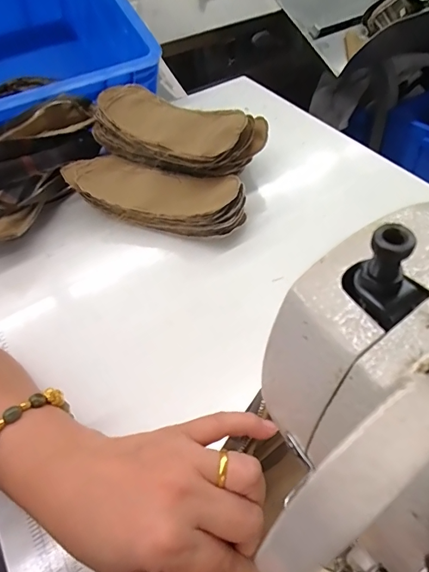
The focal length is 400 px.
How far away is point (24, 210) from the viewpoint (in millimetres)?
444

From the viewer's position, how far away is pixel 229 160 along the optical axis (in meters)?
0.460

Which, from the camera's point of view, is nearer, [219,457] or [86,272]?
[219,457]

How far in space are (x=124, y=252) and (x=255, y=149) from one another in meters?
0.197

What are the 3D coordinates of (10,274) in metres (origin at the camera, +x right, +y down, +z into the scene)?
(-0.216, -0.012, 0.429)

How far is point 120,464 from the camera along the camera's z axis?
22.8 cm

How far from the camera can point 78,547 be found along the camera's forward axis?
0.694ft

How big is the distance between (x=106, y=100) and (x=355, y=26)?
2.415 ft

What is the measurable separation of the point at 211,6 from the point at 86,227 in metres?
0.786

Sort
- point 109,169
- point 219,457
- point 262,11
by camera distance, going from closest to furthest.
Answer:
point 219,457
point 109,169
point 262,11

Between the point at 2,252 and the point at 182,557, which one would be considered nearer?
the point at 182,557

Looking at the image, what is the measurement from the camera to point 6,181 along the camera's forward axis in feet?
1.426

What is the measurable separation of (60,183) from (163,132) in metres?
0.140

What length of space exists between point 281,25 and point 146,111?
152.2 cm

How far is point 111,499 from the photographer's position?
0.212m

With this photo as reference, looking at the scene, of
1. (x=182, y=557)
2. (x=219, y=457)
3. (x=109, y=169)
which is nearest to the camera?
(x=182, y=557)

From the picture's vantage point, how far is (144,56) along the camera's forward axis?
1.881 feet

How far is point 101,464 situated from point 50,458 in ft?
0.098

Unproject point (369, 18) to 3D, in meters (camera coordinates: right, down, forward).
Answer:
(0.367, -0.633, 0.945)

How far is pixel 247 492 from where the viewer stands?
22.2 cm

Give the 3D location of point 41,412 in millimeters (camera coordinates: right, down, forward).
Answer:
(-115, 84, 266)

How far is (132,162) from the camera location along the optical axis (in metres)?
0.497

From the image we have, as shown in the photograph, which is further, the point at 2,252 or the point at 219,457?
the point at 2,252
